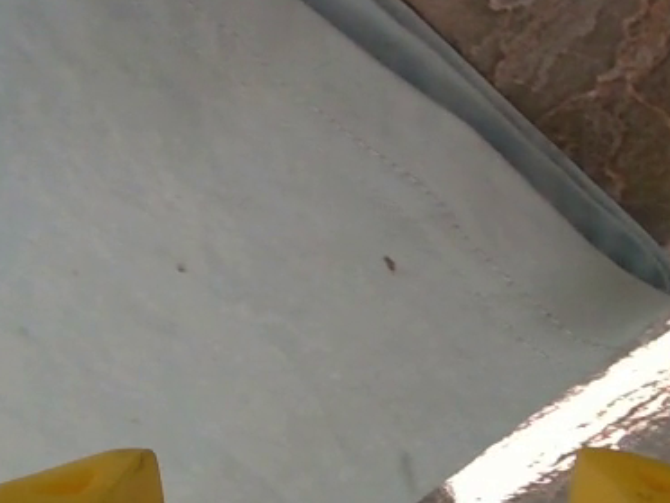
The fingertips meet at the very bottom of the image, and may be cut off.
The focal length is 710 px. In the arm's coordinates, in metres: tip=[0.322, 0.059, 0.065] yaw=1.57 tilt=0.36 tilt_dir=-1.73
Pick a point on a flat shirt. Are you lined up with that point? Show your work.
Flat shirt: pixel (103, 150)
Where the gripper would land: (451, 306)
Error right in the image ≈ -0.075 m
Error up in the image ≈ 0.024 m
Image right, in the arm's axes = (cos(yaw), sin(yaw)) = (cos(1.57), sin(1.57)) = (0.001, 1.000)
Image up, in the arm's axes = (-sin(yaw), cos(yaw)) = (-1.000, 0.001)
Move = error right * image right + error up * image up = -0.075 * (0.001, 1.000) + 0.024 * (-1.000, 0.001) = (-0.024, -0.075) m
New position = tip + move = (0.322, 0.059) + (-0.024, -0.075) = (0.298, -0.016) m
Length of the move = sqrt((-0.024)^2 + (-0.075)^2) = 0.079 m
Lined up (within 0.02 m)? 0.079 >= 0.02, so no
